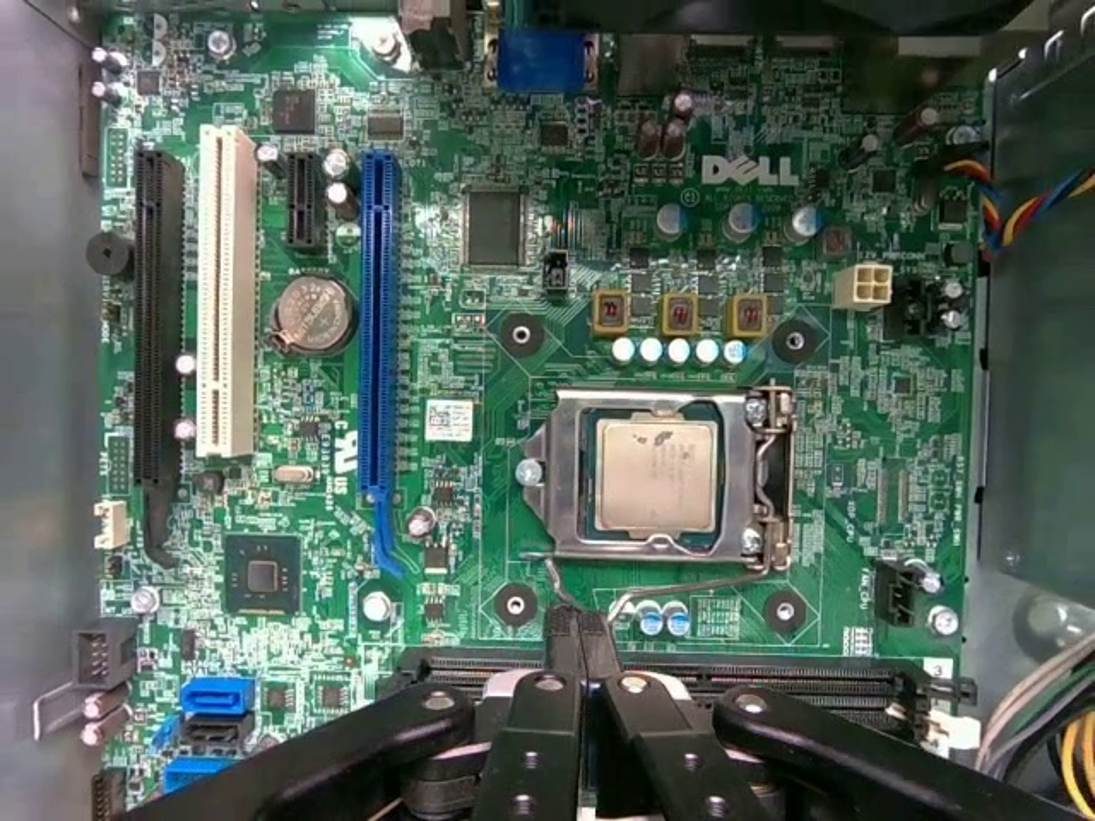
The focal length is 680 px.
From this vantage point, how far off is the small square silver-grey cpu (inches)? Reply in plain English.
7.1 in or so.
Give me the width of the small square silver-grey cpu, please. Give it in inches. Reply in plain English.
1.3 in
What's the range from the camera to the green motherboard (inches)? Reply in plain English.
Somewhere near 7.4 in.
